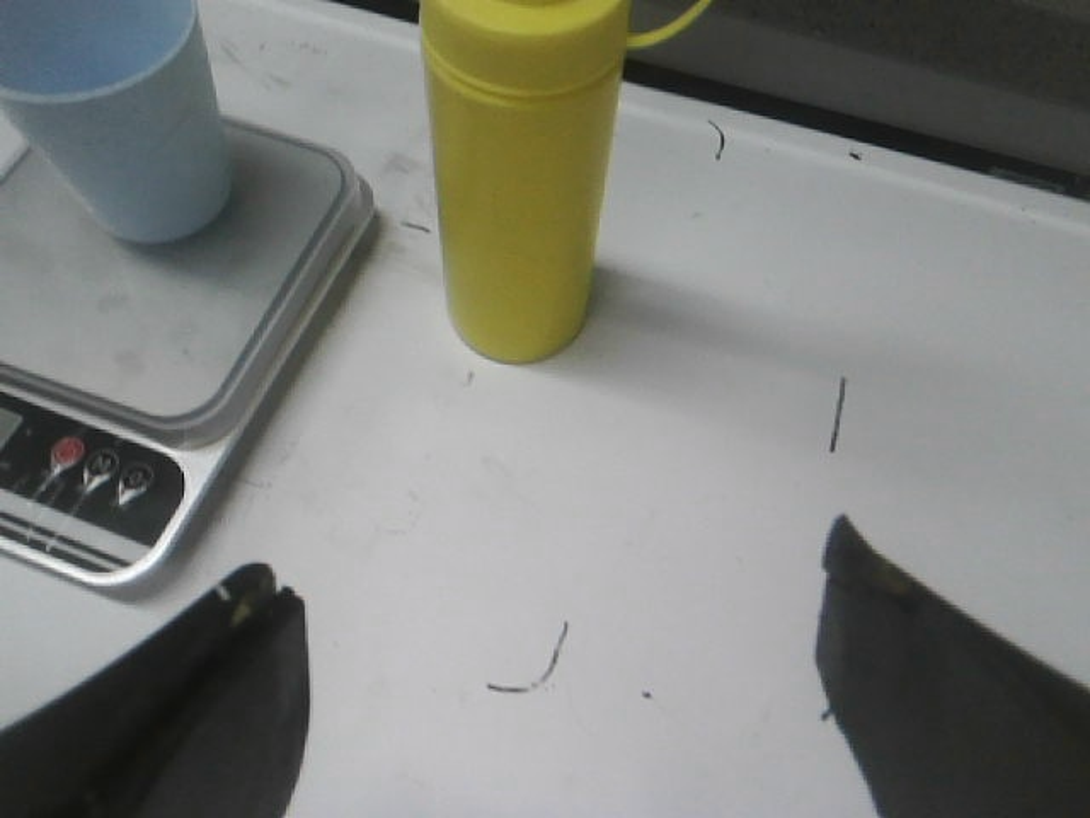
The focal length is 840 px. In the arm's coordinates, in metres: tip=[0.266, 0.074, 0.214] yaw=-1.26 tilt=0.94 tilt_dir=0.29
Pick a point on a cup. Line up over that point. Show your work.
Cup: pixel (108, 89)
Going straight down, the gripper lands at: (543, 810)
Gap right in the image ≈ -0.136 m
Gap up in the image ≈ 0.188 m
Image right, in the arm's axes = (cos(yaw), sin(yaw)) = (cos(-1.26), sin(-1.26)) = (0.306, -0.952)
Image up, in the arm's axes = (-sin(yaw), cos(yaw)) = (0.952, 0.306)
Move = gap right × image right + gap up × image up = -0.136 × (0.306, -0.952) + 0.188 × (0.952, 0.306) = (0.137, 0.187) m
Goal = tip + move = (0.266, 0.074) + (0.137, 0.187) = (0.403, 0.261) m
Distance to move = √(0.137² + 0.187²) = 0.232 m
Lined up before moving (within 0.02 m)? 0.232 ≥ 0.02, so no
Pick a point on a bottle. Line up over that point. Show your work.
Bottle: pixel (523, 72)
Going straight down, the gripper lands at: (543, 810)
Gap right in the image ≈ -0.006 m
Gap up in the image ≈ 0.162 m
Image right, in the arm's axes = (cos(yaw), sin(yaw)) = (cos(-1.26), sin(-1.26)) = (0.306, -0.952)
Image up, in the arm's axes = (-sin(yaw), cos(yaw)) = (0.952, 0.306)
Move = gap right × image right + gap up × image up = -0.006 × (0.306, -0.952) + 0.162 × (0.952, 0.306) = (0.152, 0.055) m
Goal = tip + move = (0.266, 0.074) + (0.152, 0.055) = (0.418, 0.129) m
Distance to move = √(0.152² + 0.055²) = 0.162 m
Lined up before moving (within 0.02 m)? 0.162 ≥ 0.02, so no
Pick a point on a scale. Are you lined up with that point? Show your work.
Scale: pixel (145, 353)
Going straight down, the gripper lands at: (543, 810)
Gap right in the image ≈ -0.149 m
Gap up in the image ≈ 0.149 m
Image right, in the arm's axes = (cos(yaw), sin(yaw)) = (cos(-1.26), sin(-1.26)) = (0.306, -0.952)
Image up, in the arm's axes = (-sin(yaw), cos(yaw)) = (0.952, 0.306)
Move = gap right × image right + gap up × image up = -0.149 × (0.306, -0.952) + 0.149 × (0.952, 0.306) = (0.096, 0.187) m
Goal = tip + move = (0.266, 0.074) + (0.096, 0.187) = (0.362, 0.261) m
Distance to move = √(0.096² + 0.187²) = 0.210 m
Lined up (within 0.02 m)? 0.210 ≥ 0.02, so no
